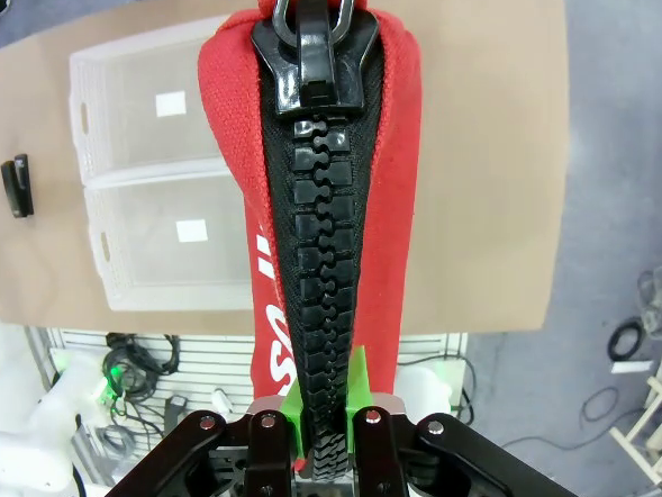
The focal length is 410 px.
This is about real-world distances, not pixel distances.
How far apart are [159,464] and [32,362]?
1.773 m

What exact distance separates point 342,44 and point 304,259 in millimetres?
49

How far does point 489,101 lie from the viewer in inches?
22.00

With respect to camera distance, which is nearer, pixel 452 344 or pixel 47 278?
pixel 47 278

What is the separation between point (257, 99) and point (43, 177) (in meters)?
0.732

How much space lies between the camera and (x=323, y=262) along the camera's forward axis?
89 mm

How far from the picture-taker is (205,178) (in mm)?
608

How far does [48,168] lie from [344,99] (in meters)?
0.738

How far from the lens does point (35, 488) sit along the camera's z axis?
55.1 centimetres

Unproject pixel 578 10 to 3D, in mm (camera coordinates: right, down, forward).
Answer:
(1011, -984, 1252)

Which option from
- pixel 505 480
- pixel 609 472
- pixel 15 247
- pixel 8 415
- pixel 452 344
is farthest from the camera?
pixel 609 472

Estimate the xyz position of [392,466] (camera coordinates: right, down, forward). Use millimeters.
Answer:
(14, 50, 84)

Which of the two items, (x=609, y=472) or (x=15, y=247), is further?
(x=609, y=472)

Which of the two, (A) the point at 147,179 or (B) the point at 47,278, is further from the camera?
(B) the point at 47,278

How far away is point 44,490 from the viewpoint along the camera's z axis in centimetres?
55.6

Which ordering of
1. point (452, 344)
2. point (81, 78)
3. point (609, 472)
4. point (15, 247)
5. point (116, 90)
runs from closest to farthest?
point (81, 78) → point (116, 90) → point (15, 247) → point (452, 344) → point (609, 472)

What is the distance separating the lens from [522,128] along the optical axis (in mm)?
569

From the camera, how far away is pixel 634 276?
1613mm

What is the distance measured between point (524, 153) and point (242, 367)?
0.726 m

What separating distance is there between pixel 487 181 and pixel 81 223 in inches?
27.27

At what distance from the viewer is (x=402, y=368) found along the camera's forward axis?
0.848 metres

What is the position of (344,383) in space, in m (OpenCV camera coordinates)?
(0.004, 0.037, 0.108)

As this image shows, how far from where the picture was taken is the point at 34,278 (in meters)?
0.672
